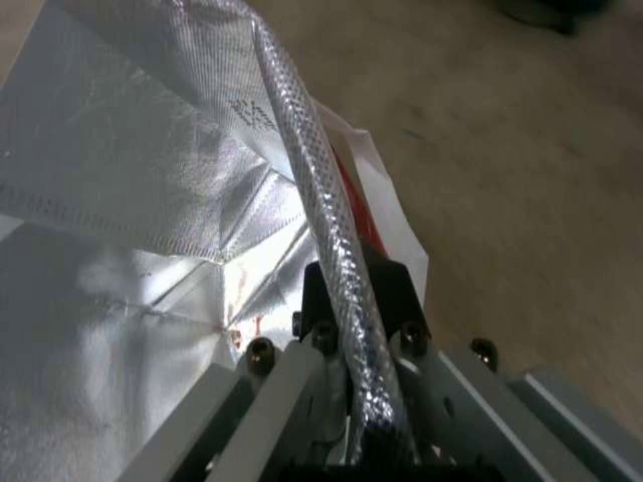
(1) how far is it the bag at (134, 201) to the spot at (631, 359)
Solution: ~54.7 centimeters
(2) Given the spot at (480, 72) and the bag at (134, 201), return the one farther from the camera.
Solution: the spot at (480, 72)
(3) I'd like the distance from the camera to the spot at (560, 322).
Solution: ~41.5 centimeters
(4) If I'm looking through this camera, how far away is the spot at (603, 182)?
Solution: ~51.9 centimeters
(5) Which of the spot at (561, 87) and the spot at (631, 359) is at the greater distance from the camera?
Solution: the spot at (561, 87)
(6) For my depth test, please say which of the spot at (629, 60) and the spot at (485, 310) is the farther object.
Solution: the spot at (629, 60)
